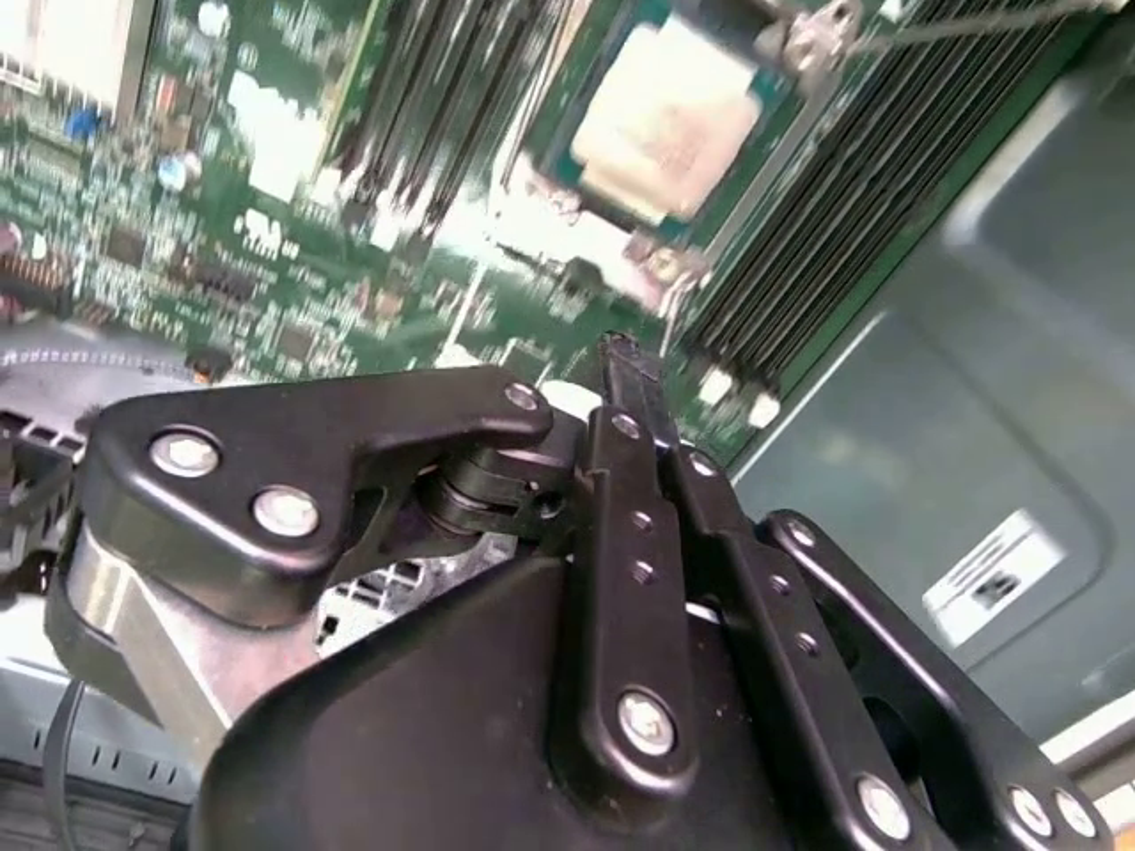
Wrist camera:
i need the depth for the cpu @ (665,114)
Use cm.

~19.4 centimetres.

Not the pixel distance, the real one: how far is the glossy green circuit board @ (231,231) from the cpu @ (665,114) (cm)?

~13.8 centimetres.

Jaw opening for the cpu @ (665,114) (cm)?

~4.3 centimetres.

